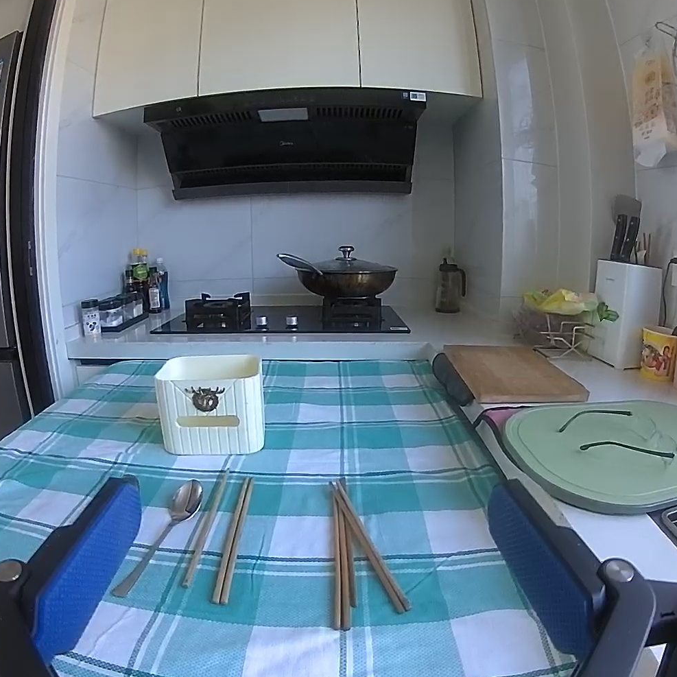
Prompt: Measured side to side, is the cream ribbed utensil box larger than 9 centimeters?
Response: yes

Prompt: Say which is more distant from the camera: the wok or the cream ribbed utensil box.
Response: The wok, by depth.

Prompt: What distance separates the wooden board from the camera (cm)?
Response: 71.9 centimeters or so.

